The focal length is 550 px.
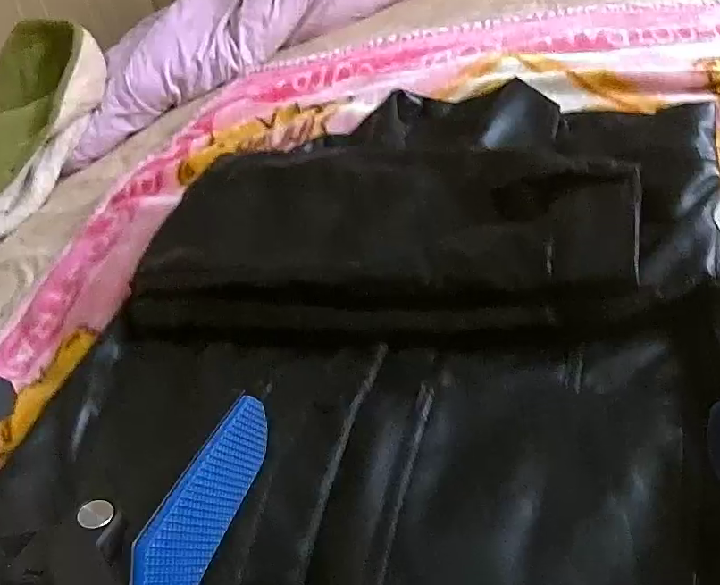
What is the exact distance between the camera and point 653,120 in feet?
1.09

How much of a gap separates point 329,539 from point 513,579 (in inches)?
3.23

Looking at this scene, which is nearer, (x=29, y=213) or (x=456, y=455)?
(x=456, y=455)

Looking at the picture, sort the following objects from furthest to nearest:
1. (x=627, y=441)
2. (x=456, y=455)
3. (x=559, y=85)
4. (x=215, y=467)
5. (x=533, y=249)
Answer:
1. (x=559, y=85)
2. (x=533, y=249)
3. (x=456, y=455)
4. (x=627, y=441)
5. (x=215, y=467)

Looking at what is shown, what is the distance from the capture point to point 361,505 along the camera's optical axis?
0.24 metres

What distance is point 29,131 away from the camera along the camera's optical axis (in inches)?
32.10

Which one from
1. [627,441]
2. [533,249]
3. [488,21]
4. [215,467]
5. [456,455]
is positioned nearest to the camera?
[215,467]

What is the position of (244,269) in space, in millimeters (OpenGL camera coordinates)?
(-78, 14, -365)

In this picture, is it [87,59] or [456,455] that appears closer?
[456,455]

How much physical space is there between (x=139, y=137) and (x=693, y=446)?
990mm

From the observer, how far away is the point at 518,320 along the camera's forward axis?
27.9 cm

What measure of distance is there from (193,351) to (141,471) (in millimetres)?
99

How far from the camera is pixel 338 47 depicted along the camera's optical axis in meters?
0.91

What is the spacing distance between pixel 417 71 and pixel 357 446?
1.645 ft

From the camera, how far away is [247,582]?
0.23 m

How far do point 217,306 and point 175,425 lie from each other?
9.3 centimetres

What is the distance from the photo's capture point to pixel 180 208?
46.5 centimetres

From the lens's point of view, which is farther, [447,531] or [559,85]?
[559,85]

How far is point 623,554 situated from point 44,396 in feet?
1.38

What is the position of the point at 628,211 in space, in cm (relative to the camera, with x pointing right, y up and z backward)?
(14.0, 4.2, -26.2)

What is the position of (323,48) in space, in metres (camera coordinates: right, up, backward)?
(-0.081, 0.435, -0.929)

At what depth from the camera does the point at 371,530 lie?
0.23 m

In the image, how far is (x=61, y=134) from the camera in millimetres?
858
